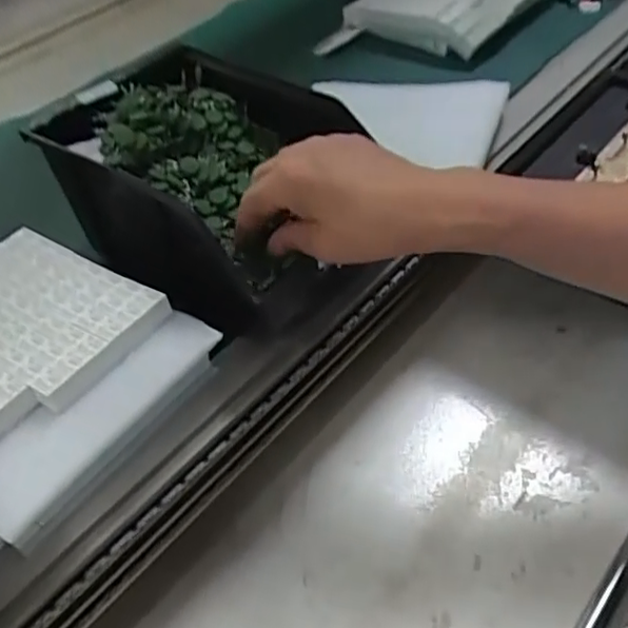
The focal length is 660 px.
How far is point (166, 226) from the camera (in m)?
0.434
